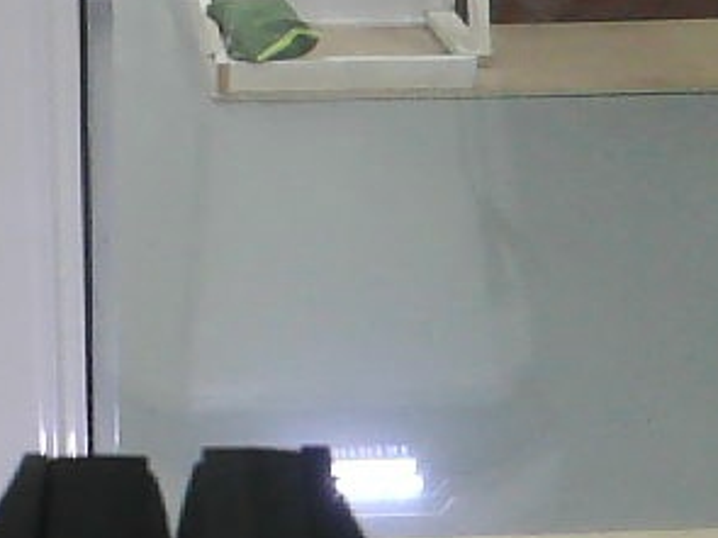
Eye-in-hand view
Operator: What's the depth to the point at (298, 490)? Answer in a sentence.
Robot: The distance from the camera to the point at (298, 490) comes out to 10.2 centimetres.
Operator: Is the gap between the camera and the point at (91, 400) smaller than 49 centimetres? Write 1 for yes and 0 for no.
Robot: 0
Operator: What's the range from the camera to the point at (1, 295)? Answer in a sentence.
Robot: The distance from the camera to the point at (1, 295) comes out to 59.5 centimetres.
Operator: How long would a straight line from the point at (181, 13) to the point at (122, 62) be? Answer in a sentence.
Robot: The vector from the point at (181, 13) to the point at (122, 62) has a length of 3.8 centimetres.
